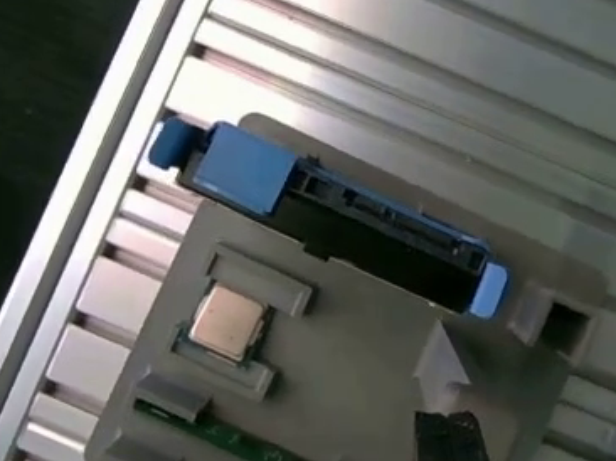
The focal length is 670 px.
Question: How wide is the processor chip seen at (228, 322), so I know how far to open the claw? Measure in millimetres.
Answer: 34 millimetres.

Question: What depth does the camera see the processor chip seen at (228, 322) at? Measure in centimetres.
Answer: 34.1 centimetres.

